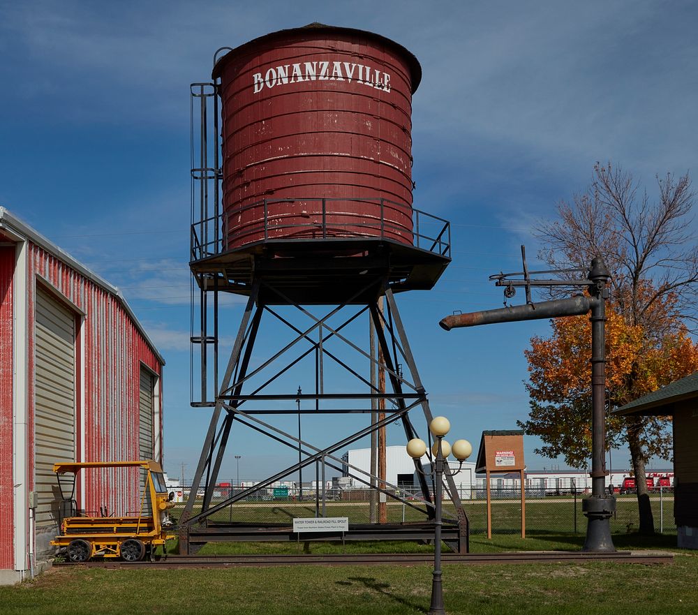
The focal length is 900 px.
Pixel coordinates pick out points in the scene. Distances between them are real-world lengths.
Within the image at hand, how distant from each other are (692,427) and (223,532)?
11385 millimetres

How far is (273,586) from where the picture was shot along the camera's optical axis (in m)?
14.7

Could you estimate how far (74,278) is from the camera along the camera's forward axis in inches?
752

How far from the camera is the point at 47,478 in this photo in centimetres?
1736

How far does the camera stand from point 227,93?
2005 cm

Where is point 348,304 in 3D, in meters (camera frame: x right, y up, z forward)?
(-0.01, 0.07, 20.89)

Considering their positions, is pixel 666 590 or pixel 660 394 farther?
pixel 660 394

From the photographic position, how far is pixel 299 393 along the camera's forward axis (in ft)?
65.5

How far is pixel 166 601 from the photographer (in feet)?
43.9

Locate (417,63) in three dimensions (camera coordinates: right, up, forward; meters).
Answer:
(1.55, 5.57, 20.42)

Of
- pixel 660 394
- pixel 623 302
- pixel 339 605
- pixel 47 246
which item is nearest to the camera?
pixel 339 605

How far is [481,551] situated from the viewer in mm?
19422

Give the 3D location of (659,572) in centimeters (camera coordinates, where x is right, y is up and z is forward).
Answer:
(546, -466, 1578)

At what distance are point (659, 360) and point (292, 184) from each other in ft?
43.0

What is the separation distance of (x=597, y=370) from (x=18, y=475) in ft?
35.8

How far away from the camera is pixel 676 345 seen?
26312mm

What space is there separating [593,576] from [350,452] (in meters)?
62.2

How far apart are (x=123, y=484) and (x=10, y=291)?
929cm

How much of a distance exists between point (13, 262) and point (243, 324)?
16.8 ft

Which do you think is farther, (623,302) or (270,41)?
(623,302)

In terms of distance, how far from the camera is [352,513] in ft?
124

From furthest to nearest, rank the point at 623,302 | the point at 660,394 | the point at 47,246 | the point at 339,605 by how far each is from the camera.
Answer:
1. the point at 623,302
2. the point at 660,394
3. the point at 47,246
4. the point at 339,605

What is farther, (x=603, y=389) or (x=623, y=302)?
(x=623, y=302)
